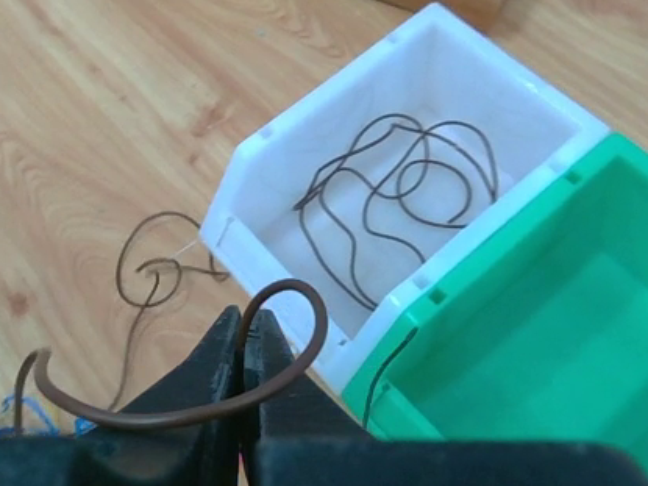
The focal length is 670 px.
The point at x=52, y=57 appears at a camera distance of 48.3 centimetres.
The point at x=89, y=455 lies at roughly 3.7 centimetres from the camera.
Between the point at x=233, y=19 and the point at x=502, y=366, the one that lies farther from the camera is the point at x=233, y=19.
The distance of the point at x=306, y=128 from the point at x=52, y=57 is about 24.3 centimetres.
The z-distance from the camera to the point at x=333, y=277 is 39.0 centimetres.
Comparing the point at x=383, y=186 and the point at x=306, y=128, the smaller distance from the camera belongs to the point at x=306, y=128.
